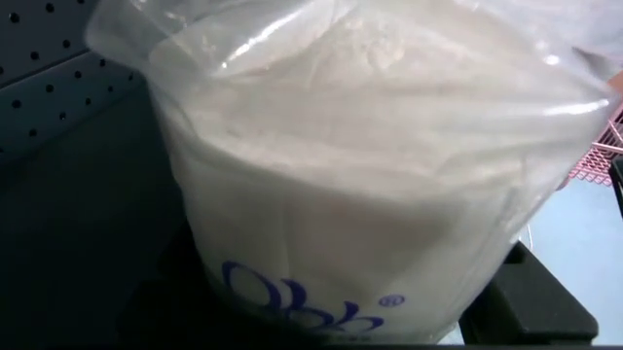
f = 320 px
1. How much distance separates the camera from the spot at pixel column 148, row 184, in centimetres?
24 centimetres
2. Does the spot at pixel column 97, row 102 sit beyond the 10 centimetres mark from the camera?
Yes
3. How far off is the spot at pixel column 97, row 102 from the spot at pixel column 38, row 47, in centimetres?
6 centimetres
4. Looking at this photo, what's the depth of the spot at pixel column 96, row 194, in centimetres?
23 centimetres
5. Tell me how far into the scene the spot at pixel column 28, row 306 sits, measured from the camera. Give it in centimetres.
17 centimetres
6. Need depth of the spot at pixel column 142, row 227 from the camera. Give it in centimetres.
22 centimetres
